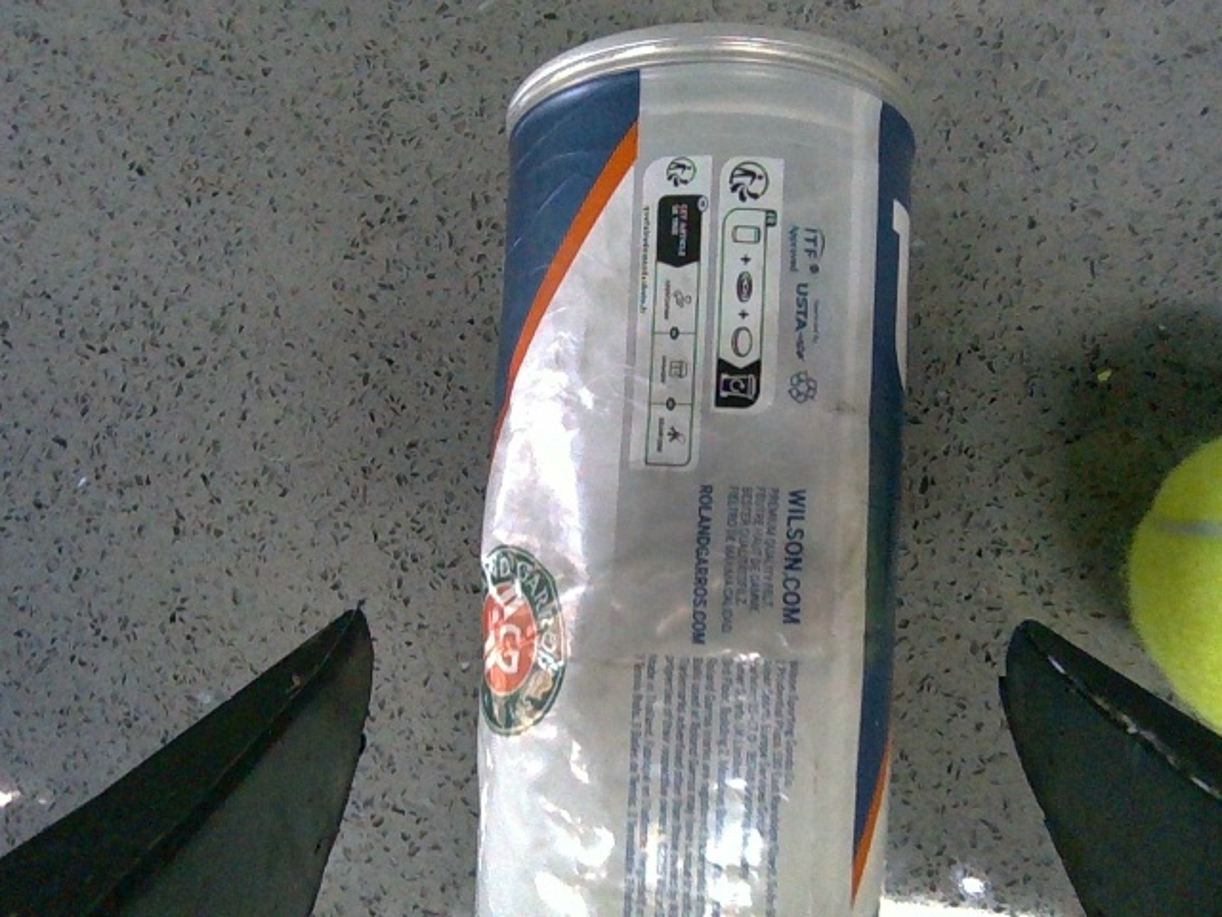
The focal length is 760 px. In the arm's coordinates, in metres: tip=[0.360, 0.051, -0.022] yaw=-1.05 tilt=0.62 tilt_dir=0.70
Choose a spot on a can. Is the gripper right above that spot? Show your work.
Can: at (694, 486)
Spot straight below the gripper: (673, 631)
Offset right in the image ≈ 0.003 m
Offset up in the image ≈ 0.020 m
Image right, in the arm's axes = (cos(yaw), sin(yaw)) = (cos(-1.05), sin(-1.05)) = (0.498, -0.867)
Image up, in the arm's axes = (-sin(yaw), cos(yaw)) = (0.867, 0.498)
Move = offset right · image right + offset up · image up = 0.003 · (0.498, -0.867) + 0.020 · (0.867, 0.498) = (0.019, 0.007) m
Goal = tip + move = (0.360, 0.051) + (0.019, 0.007) = (0.379, 0.058) m
Length of the move = √(0.019² + 0.007²) = 0.02025 m
Lined up (within 0.02 m)? 0.02025 ≥ 0.02, so no
